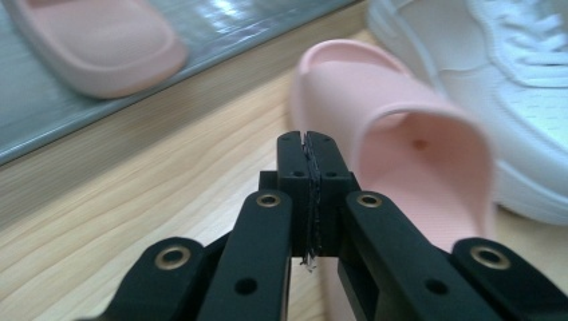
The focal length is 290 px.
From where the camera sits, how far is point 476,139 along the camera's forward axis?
0.167 meters

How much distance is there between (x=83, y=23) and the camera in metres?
0.216

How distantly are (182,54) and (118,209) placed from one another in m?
0.125

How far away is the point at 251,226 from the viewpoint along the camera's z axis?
0.210 feet

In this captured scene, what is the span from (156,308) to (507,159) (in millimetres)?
214

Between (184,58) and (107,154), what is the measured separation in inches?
3.61

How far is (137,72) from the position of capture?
0.201 meters

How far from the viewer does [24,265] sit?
0.506 feet

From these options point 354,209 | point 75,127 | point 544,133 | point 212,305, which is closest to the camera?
point 212,305

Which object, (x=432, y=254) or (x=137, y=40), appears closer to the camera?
(x=432, y=254)

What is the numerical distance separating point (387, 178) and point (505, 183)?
0.078 metres

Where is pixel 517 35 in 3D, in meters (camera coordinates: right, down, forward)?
(0.153, -0.082, 0.188)

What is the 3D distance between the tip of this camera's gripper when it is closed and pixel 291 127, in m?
0.122

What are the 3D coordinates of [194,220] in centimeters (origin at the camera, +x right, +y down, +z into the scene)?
(-5.5, 3.6, 17.8)

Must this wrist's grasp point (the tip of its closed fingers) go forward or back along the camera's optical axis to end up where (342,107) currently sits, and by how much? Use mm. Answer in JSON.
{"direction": "forward", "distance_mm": 45}

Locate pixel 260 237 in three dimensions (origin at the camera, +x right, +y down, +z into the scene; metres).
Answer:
(-0.005, 0.016, 0.061)

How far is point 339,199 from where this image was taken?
7.9 centimetres

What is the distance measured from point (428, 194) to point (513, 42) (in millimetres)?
116

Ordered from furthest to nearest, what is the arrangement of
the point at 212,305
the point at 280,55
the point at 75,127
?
the point at 280,55, the point at 75,127, the point at 212,305

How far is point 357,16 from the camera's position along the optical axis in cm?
32.9

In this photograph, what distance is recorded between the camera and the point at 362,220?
67 mm

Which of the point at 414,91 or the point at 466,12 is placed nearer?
the point at 414,91

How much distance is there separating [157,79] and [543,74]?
25.8 cm

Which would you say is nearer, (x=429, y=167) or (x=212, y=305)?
(x=212, y=305)

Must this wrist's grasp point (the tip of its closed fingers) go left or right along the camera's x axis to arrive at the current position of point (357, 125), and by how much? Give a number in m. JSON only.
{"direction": "right", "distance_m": 0.029}

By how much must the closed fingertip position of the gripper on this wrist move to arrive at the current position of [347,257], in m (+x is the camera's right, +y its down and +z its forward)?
(0.012, 0.030, -0.032)

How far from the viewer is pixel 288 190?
79 mm
